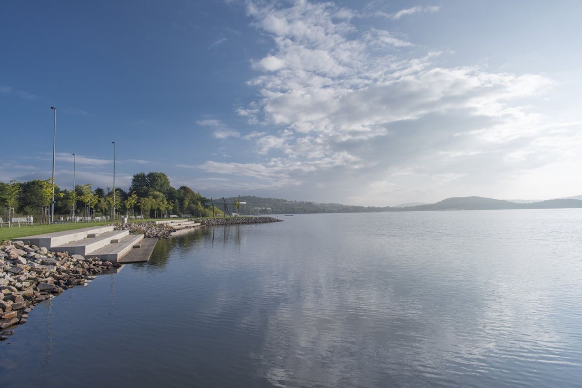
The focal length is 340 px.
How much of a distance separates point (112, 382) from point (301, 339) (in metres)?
3.86

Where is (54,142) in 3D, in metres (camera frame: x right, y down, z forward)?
(-19.73, -4.26, 28.20)

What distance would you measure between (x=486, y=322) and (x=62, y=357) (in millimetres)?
10104

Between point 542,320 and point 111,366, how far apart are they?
1077cm

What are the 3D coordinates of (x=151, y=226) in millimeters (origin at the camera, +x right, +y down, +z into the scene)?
(-17801, 4191, 43188)

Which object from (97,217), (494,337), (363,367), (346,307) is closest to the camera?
(363,367)

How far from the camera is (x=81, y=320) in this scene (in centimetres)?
899

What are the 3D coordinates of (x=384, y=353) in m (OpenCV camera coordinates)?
(1.97, 3.36, 7.13)

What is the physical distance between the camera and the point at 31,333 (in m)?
8.03

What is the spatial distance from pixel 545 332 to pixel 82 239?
22.4 metres

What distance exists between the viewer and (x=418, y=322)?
353 inches

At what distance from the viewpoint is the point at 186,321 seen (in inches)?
353

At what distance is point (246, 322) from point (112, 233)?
70.4ft

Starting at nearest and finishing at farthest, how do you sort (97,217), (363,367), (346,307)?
1. (363,367)
2. (346,307)
3. (97,217)

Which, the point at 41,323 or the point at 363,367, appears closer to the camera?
the point at 363,367

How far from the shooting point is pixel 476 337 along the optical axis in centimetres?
803

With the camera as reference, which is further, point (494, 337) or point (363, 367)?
point (494, 337)

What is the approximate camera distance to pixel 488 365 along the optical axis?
21.9 feet

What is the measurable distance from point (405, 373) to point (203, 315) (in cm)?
560

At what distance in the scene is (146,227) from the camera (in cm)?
4066

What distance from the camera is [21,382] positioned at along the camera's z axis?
19.3 feet

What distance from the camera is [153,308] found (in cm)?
1012

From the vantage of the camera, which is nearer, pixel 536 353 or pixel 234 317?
pixel 536 353
